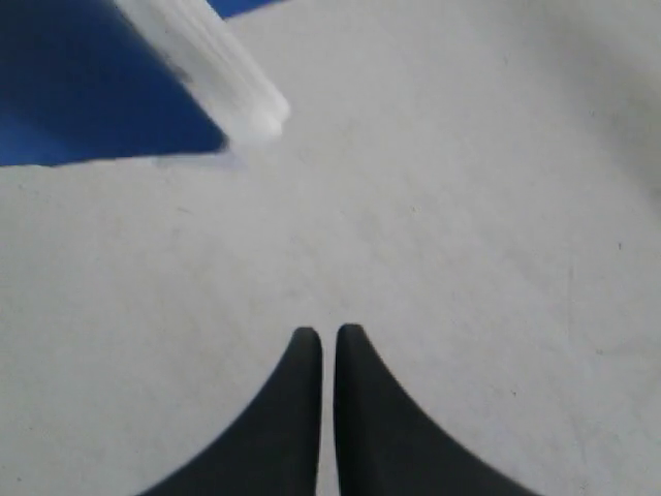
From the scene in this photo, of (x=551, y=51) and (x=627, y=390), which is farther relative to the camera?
(x=551, y=51)

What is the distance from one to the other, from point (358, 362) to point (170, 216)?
0.353m

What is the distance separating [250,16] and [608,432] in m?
0.440

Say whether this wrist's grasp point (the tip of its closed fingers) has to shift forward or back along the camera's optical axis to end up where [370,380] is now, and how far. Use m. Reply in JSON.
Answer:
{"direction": "back", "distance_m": 0.030}

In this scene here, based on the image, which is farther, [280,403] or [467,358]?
[467,358]

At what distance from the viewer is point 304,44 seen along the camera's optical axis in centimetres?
45.9

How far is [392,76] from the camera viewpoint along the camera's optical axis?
1.435ft

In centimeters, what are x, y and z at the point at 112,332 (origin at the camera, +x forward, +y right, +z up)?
(39.3, -16.6, -8.1)

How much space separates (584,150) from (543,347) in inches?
6.16

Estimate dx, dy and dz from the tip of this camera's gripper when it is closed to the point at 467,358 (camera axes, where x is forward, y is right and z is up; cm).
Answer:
(23.6, 9.7, -6.0)

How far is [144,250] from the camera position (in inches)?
16.26

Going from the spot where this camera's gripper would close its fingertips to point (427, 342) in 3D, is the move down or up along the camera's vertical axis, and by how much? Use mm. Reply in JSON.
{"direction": "down", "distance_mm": 50}

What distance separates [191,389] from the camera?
37.1cm

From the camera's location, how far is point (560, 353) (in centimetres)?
35.1

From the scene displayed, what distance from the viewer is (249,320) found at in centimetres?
38.3

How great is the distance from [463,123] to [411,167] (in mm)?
57

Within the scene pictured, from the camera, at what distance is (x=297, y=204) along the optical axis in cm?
41.0

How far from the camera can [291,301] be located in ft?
1.259

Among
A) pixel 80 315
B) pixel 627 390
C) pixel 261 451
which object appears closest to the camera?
pixel 261 451

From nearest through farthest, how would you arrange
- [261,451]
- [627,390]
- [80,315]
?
[261,451], [627,390], [80,315]

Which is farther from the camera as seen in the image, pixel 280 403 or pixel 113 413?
pixel 113 413

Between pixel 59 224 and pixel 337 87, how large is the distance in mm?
261

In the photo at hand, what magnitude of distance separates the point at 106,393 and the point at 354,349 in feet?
1.107

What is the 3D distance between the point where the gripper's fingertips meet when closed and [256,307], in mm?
272

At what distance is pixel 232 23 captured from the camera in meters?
0.477

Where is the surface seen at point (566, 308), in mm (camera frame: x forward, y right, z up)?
(360, 167, -57)

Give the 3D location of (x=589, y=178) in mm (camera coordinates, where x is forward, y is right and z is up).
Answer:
(389, 197, 37)
